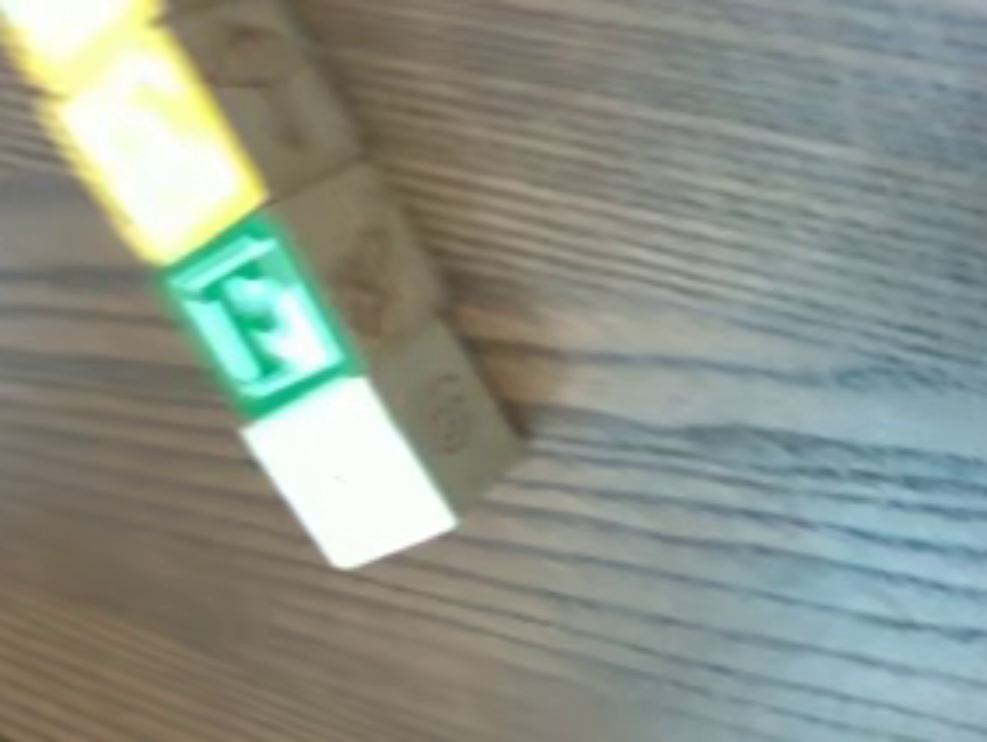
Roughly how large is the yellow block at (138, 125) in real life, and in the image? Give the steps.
Actual size ≈ 3.2 cm
Edge pixels: (94, 60), (213, 237)
Size in the image = √((213 − 94)² + (237 − 60)²) = 213 px
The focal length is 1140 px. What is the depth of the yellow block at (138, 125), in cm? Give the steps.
Distance = focal length × actual size ÷ size in the image = 1140 × 3.2 ÷ 213 = 17.1 cm
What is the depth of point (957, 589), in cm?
18.9
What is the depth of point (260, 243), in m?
0.176
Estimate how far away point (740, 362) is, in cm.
18.6
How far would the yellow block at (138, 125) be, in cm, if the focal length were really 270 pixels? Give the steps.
Distance = focal length × actual size ÷ size in the image = 270 × 3.2 ÷ 213 = 4.1 cm
